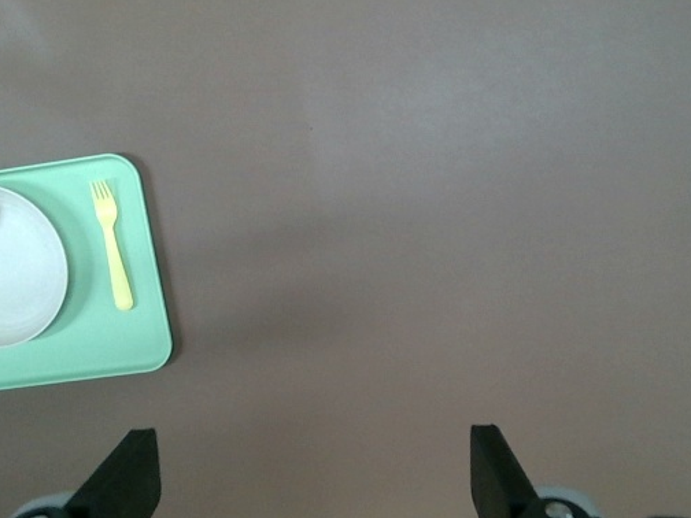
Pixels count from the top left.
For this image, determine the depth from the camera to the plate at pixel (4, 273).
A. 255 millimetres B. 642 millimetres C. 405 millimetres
B
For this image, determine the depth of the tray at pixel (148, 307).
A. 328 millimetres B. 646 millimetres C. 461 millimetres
B
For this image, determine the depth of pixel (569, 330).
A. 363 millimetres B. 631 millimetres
B
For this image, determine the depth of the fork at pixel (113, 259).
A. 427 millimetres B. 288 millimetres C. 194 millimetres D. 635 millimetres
D
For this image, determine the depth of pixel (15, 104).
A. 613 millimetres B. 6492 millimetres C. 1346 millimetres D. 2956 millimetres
A
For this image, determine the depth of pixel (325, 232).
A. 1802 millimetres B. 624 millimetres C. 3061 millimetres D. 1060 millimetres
B
